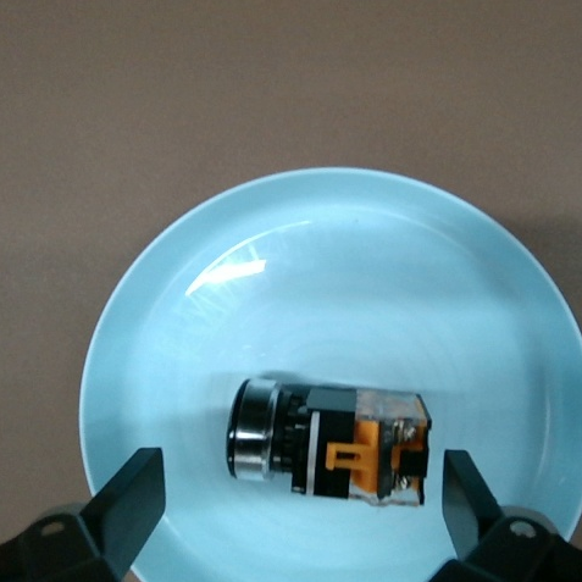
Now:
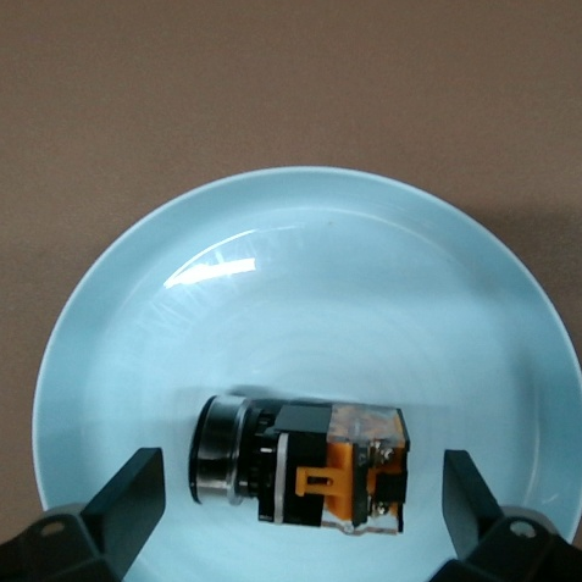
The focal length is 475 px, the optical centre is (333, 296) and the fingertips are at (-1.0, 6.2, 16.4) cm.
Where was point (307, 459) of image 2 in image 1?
[336, 436]
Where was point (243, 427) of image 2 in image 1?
[276, 407]
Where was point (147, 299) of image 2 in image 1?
[184, 290]
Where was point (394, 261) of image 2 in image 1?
[417, 257]
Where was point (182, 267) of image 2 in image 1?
[217, 260]
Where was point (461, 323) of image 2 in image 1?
[479, 319]
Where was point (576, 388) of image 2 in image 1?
out of view
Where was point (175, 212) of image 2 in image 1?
[212, 210]
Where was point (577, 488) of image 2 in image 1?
out of view
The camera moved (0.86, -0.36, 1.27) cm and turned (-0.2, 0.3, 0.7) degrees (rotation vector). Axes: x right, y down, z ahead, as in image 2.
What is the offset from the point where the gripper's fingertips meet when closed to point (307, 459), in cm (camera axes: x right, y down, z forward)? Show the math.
In image 1: (336, 436)
Lens distortion: small
With the camera's turn undone = (336, 436) rotated by (0.2, -0.3, -0.7) degrees = (335, 434)
Disparity in x = 335 − 307 = 28 px
Pixels from centre = 335 − 333 = 2 px
Depth = (focal length × move right − pixels from centre × move ahead) / disparity = (475 × 0.86 − 2 × 1.27) / 28 = (408.5 − 2.54) / 28 = 405.96 / 28 = 14.5 cm
Right of the camera = (x − centre x) × depth / focal length = (307 − 333) × 14.5 / 475 = -0.8 cm
Down from the camera = (y − centre y) × depth / focal length = (459 − 296) × 14.5 / 475 = 5.0 cm
From the fingertips = (right, down, depth) − fingertips = (-0.8, 5.0, 14.5) − (-1.0, 6.2, 16.4) = (0.2, -1.2, -1.9) cm
Between the fingers? maybe
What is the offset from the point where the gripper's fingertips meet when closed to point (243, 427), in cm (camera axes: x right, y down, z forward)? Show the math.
In image 1: (276, 407)
Lens distortion: small
With the camera's turn undone = (276, 407) rotated by (0.2, -0.3, -0.7) degrees = (275, 406)
Disparity in x = 275 − 243 = 32 px
Pixels from centre = 275 − 333 = -58 px
Depth = (focal length × move right − pixels from centre × move ahead) / disparity = (475 × 0.86 − (-58) × 1.27) / 32 = (408.5 − (-73.66)) / 32 = 482.16 / 32 = 15.1 cm
Right of the camera = (x − centre x) × depth / focal length = (243 − 333) × 15.1 / 475 = -2.9 cm
Down from the camera = (y − centre y) × depth / focal length = (427 − 296) × 15.1 / 475 = 4.2 cm
From the fingertips = (right, down, depth) − fingertips = (-2.9, 4.2, 15.1) − (-1.0, 6.2, 16.4) = (-1.9, -2.0, -1.3) cm
Between the fingers? no
